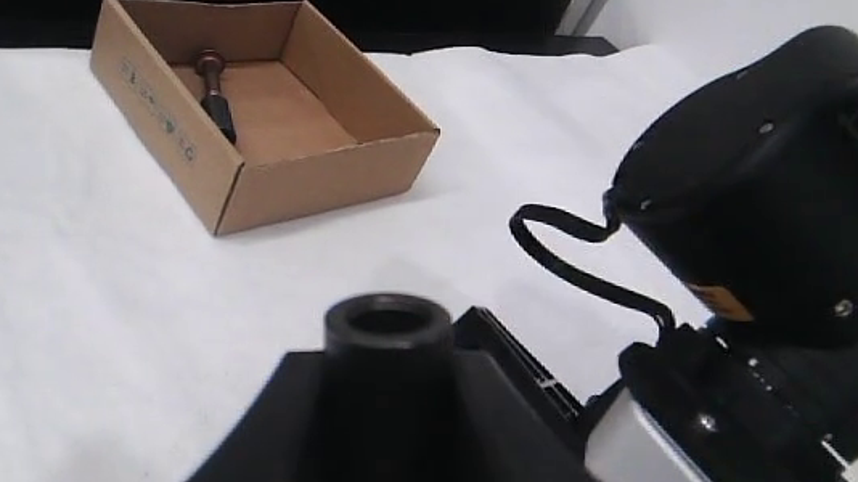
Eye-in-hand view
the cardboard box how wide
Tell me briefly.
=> About 16.7 centimetres across.
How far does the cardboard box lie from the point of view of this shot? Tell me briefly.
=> Its depth is about 55.5 centimetres.
